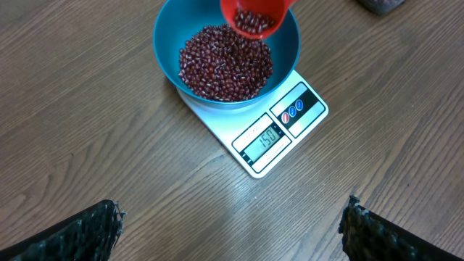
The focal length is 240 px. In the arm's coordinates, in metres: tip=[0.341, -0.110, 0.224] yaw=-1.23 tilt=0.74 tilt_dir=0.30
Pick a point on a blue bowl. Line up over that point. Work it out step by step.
Blue bowl: at (185, 15)
Where the gripper would land: (225, 203)
Offset right in the picture ~ -0.057 m
Offset up in the picture ~ 0.234 m
Picture right, in the arm's axes = (cos(yaw), sin(yaw)) = (cos(-1.23), sin(-1.23)) = (0.334, -0.942)
Picture up, in the arm's axes = (-sin(yaw), cos(yaw)) = (0.942, 0.334)
Move = offset right * picture right + offset up * picture up = -0.057 * (0.334, -0.942) + 0.234 * (0.942, 0.334) = (0.201, 0.132) m
New position = tip + move = (0.341, -0.110) + (0.201, 0.132) = (0.542, 0.022) m
Distance to move = sqrt(0.201**2 + 0.132**2) = 0.240 m
Already lined up (within 0.02 m)? 0.240 >= 0.02, so no
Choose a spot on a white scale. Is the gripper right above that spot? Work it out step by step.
White scale: at (259, 130)
Where the gripper would land: (225, 203)
Offset right in the picture ~ 0.045 m
Offset up in the picture ~ 0.098 m
Picture right, in the arm's axes = (cos(yaw), sin(yaw)) = (cos(-1.23), sin(-1.23)) = (0.334, -0.942)
Picture up, in the arm's axes = (-sin(yaw), cos(yaw)) = (0.942, 0.334)
Move = offset right * picture right + offset up * picture up = 0.045 * (0.334, -0.942) + 0.098 * (0.942, 0.334) = (0.107, -0.010) m
New position = tip + move = (0.341, -0.110) + (0.107, -0.010) = (0.448, -0.120) m
Distance to move = sqrt(0.107**2 + (-0.010)**2) = 0.107 m
Lined up (within 0.02 m)? 0.107 >= 0.02, so no
